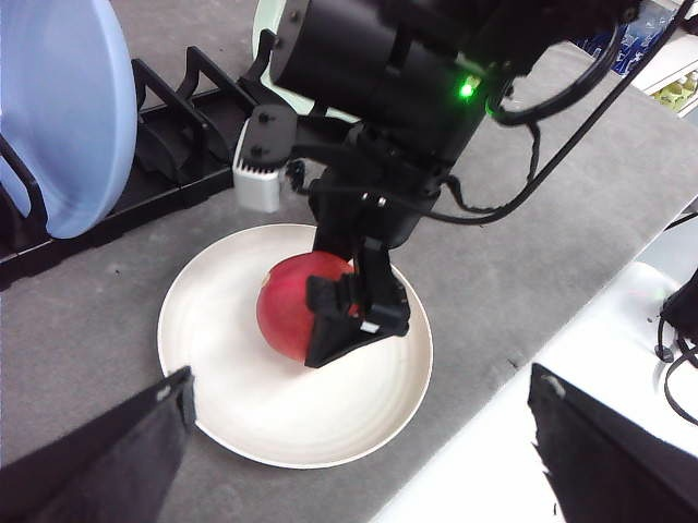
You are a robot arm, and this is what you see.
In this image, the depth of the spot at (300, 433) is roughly 341 mm.
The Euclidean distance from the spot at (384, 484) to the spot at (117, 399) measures 188 mm.
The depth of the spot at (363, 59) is 221 mm.
